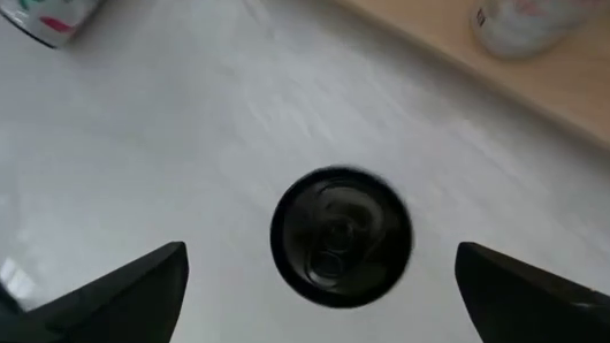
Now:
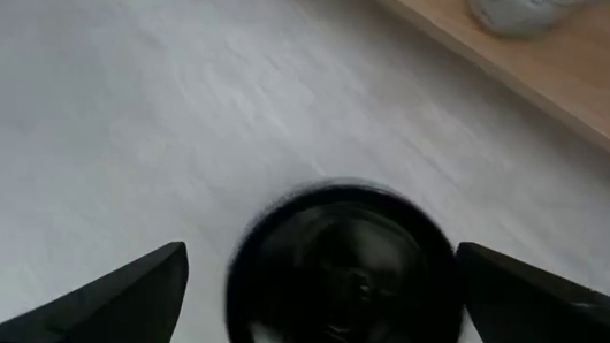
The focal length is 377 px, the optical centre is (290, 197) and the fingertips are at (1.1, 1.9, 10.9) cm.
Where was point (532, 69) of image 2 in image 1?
[530, 86]
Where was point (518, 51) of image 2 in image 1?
[520, 72]
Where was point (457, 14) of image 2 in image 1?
[464, 44]
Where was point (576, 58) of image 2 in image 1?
[569, 75]
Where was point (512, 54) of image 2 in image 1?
[515, 75]
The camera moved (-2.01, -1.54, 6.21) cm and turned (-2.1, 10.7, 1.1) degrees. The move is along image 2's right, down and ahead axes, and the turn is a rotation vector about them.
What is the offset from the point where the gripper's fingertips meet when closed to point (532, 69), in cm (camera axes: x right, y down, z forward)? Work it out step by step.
Same point in image 1: (530, 86)
Lens distortion: small
With the camera's turn undone = (530, 86) rotated by (2.1, -10.7, -1.1) degrees = (441, 78)
Shift in x = 441 - 532 = -91 px
Pixels from centre = 441 - 290 = 151 px
Depth = (focal length · move right - pixels from centre · move ahead) / shift = (377 · (-2.01) - 151 · 6.21) / (-91) = (-757.77 - 937.71) / (-91) = -1695.48 / (-91) = 18.6 cm
Right of the camera ≈ 12.1 cm
Down from the camera ≈ -6.4 cm
From the fingertips = (right, down, depth) - fingertips = (12.1, -6.4, 18.6) - (1.1, 1.9, 10.9) = (11.0, -8.3, 7.7) cm
Between the fingers? no
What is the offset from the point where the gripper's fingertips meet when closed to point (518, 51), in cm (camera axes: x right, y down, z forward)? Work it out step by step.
Same point in image 1: (520, 72)
Lens distortion: small
With the camera's turn undone = (520, 72) rotated by (2.1, -10.7, -1.1) degrees = (432, 65)
Shift in x = 432 - 518 = -86 px
Pixels from centre = 432 - 290 = 142 px
Depth = (focal length · move right - pixels from centre · move ahead) / shift = (377 · (-2.01) - 142 · 6.21) / (-86) = (-757.77 - 881.82) / (-86) = -1639.59 / (-86) = 19.1 cm
Right of the camera ≈ 11.7 cm
Down from the camera ≈ -7.5 cm
From the fingertips = (right, down, depth) - fingertips = (11.7, -7.5, 19.1) - (1.1, 1.9, 10.9) = (10.6, -9.4, 8.2) cm
Between the fingers? no
